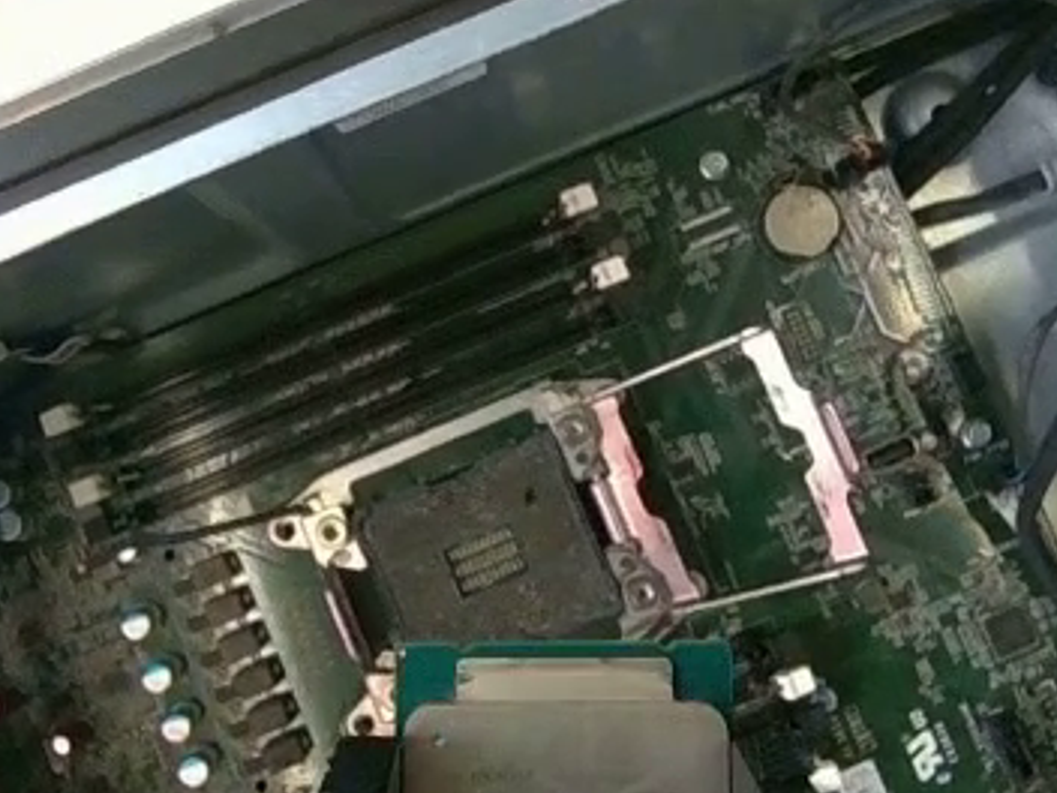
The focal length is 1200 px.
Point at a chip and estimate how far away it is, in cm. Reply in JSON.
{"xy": [484, 554], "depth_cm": 31.7}
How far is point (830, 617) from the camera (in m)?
0.317
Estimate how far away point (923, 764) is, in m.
0.314
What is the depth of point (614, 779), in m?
0.154
